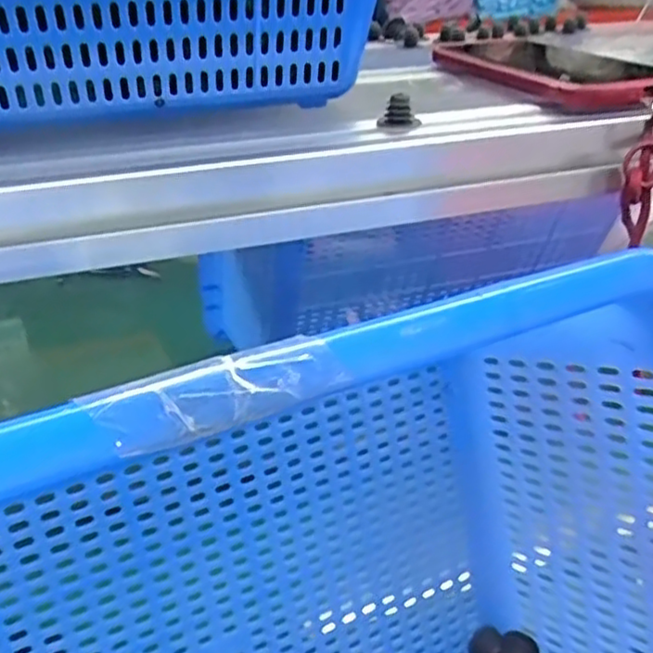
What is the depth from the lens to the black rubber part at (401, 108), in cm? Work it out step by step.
Edge pixels: (376, 123), (420, 123)
True size across the line of sight ≈ 2.1 cm
Size in the image = 420 - 376 = 44 px
Focal length ≈ 690 px
Distance from the camera = focal length · true size / size in the image = 690 · 2.1 / 44 = 32.9 cm
